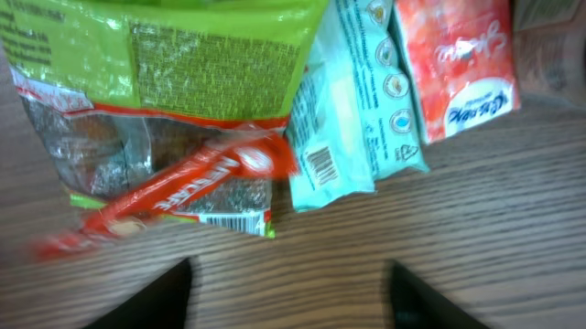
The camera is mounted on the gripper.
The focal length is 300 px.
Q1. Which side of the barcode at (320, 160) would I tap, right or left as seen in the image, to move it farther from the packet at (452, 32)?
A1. right

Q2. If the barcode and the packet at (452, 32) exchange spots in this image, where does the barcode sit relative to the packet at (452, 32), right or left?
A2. right

